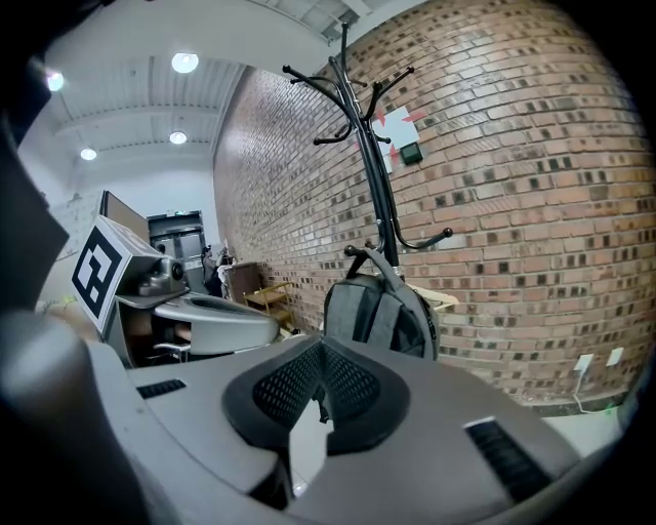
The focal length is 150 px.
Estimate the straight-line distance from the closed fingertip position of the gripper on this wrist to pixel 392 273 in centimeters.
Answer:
20.9

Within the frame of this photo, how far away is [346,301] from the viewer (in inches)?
12.65

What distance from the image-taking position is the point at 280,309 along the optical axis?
187.0cm

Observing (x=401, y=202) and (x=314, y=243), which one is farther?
(x=314, y=243)

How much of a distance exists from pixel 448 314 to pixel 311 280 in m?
1.006

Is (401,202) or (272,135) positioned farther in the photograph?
(272,135)

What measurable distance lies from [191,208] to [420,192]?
584.4 cm

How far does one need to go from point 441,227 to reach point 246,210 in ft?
8.098

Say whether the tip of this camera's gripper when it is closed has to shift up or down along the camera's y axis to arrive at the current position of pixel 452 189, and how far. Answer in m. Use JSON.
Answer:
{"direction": "up", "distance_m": 0.351}

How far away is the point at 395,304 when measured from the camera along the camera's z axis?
0.808 ft

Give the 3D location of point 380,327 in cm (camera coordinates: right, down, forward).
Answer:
(9.6, 12.1, 26.2)

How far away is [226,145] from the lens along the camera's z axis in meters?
2.792

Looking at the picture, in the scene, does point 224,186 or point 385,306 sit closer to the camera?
point 385,306

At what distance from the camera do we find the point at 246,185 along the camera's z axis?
6.676 ft

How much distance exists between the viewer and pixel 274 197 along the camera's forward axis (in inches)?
58.90

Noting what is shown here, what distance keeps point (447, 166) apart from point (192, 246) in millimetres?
5731

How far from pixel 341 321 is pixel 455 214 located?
24.65 inches

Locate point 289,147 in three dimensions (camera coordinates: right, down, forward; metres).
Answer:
(-0.335, -1.003, 1.161)

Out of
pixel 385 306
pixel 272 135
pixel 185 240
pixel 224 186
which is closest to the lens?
pixel 385 306

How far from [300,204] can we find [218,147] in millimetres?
4843

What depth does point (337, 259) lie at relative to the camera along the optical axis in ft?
3.412

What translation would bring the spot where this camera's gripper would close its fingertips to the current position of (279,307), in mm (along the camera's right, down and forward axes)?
(-606, 526, 1765)

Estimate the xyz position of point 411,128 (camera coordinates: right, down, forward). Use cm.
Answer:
(38.7, -61.5, 53.5)

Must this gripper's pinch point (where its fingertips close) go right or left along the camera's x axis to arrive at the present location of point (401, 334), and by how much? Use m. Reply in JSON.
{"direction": "right", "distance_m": 0.128}

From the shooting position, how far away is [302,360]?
8.6cm

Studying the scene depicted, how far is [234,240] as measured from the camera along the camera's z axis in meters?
3.119

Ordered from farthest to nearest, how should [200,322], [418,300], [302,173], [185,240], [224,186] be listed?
[185,240]
[224,186]
[302,173]
[418,300]
[200,322]
